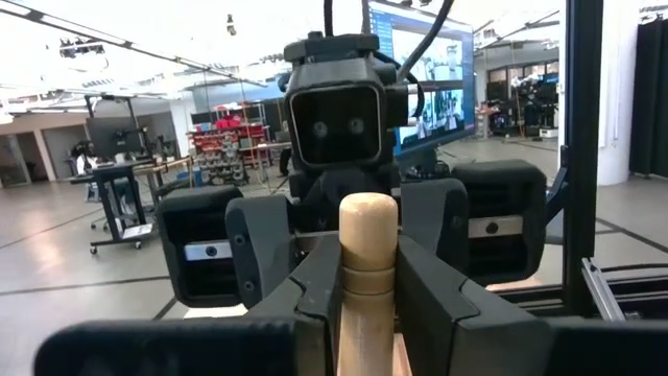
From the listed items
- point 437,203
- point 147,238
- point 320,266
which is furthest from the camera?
point 147,238

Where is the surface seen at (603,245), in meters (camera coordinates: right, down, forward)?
(2.048, 0.422, 2.563)

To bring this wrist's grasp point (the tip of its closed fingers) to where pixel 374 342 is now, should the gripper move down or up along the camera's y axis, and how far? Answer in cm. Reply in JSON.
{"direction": "down", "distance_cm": 2.6}

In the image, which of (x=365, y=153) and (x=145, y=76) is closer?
(x=365, y=153)

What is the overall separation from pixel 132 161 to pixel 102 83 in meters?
2.070

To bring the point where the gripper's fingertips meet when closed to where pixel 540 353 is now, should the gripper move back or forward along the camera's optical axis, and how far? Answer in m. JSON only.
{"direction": "back", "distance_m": 0.069}

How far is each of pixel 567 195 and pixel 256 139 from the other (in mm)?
5397

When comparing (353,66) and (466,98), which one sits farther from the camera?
(466,98)

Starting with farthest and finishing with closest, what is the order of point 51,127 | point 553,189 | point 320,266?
1. point 51,127
2. point 553,189
3. point 320,266

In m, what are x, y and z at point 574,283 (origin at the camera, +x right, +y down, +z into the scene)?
(0.391, 0.153, 0.550)

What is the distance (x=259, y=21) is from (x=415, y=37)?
478.9 centimetres

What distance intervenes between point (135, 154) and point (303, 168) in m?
4.460

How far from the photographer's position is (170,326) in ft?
0.115

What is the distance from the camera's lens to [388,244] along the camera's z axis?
0.319ft

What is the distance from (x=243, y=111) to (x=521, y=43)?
4.530 m

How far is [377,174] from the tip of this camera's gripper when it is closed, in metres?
0.074

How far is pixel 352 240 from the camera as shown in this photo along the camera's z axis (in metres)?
0.097

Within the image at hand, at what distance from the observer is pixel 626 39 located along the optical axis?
10.739ft

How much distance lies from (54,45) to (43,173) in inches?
81.96

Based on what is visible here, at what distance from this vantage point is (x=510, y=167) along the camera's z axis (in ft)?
0.518

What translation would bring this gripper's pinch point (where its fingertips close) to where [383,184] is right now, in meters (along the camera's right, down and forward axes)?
(0.014, -0.022, 0.065)

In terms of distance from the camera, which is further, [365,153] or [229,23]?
[229,23]

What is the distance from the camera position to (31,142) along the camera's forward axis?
533.0 cm

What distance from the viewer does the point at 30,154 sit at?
5361 millimetres

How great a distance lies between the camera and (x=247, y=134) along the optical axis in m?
5.509

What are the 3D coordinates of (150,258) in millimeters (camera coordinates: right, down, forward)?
(-1894, 687, 3413)

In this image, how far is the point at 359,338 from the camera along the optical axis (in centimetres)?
10.1
